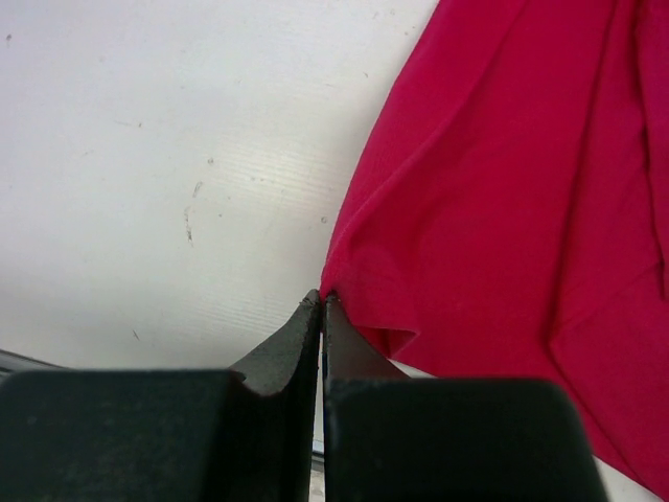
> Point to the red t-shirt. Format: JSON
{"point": [502, 188]}
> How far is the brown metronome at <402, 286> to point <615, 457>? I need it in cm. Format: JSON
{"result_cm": null}
